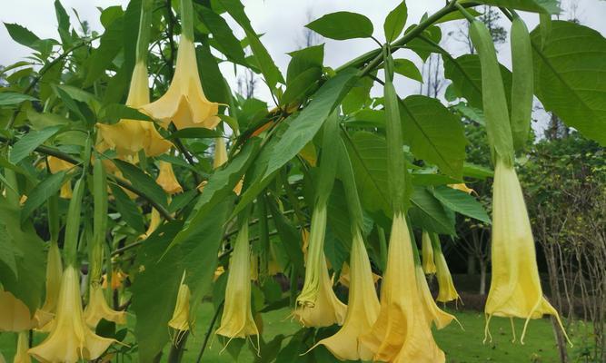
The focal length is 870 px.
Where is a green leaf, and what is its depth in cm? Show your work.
Location: (309, 120)
Endpoints: (263, 177), (352, 70)
Size in pixels = √((352 − 263)² + (177 − 70)²) = 139 px
Real size ≈ 13.4 cm
Depth = focal length × real size / size in pixels = 870 × 13.4 / 139 = 83.9 cm
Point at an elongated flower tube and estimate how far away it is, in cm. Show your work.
Location: (513, 256)
Endpoints: (499, 158), (522, 341)
Size in pixels = √((522 − 499)² + (341 − 158)²) = 184 px
Real size ≈ 15.5 cm
Depth = focal length × real size / size in pixels = 870 × 15.5 / 184 = 73.3 cm
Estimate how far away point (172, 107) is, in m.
0.944
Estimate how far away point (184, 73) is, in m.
0.975
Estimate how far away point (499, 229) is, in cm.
74.1
